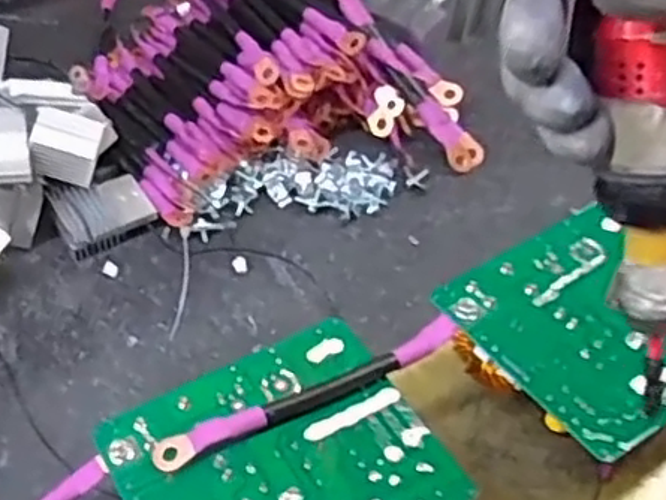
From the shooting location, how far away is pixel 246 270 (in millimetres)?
577

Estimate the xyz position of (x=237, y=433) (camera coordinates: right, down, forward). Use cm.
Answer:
(-4.7, 9.0, 40.9)

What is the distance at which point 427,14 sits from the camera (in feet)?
2.293

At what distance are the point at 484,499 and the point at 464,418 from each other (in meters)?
0.053

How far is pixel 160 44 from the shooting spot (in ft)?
2.314

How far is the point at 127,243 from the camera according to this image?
0.580m

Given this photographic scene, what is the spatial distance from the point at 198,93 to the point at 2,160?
7.09 inches

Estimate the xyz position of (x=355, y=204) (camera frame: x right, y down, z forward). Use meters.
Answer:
(0.014, -0.032, 0.623)

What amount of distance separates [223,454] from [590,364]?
7.57 inches

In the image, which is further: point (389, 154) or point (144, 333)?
point (389, 154)

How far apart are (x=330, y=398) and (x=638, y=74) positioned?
8.72 inches

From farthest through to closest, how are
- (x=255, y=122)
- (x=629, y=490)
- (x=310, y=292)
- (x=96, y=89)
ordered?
(x=96, y=89)
(x=255, y=122)
(x=310, y=292)
(x=629, y=490)

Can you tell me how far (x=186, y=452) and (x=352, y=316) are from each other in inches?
7.32

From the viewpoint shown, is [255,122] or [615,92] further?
[255,122]

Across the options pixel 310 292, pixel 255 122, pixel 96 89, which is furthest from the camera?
pixel 96 89

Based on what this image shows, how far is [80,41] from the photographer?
28.94 inches

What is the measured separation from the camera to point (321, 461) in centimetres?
41.2

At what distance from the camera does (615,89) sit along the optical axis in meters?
0.283

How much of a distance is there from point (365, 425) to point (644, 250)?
0.565ft

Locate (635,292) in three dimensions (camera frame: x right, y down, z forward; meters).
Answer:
(0.101, 0.016, 0.313)

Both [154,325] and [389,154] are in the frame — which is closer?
[154,325]

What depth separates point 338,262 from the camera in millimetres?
592

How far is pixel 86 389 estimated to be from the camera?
50.3 centimetres
